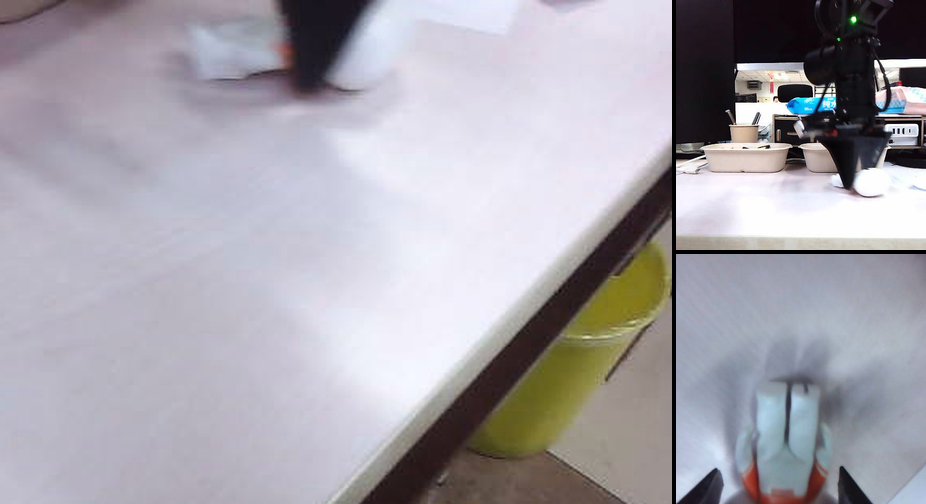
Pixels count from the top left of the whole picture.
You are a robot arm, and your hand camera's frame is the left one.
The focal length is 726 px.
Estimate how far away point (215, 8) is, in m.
0.34
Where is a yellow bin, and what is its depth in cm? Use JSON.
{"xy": [575, 362], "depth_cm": 80.2}
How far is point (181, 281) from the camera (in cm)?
22.7
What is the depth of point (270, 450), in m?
0.19
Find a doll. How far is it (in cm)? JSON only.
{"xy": [372, 53], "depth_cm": 28.3}
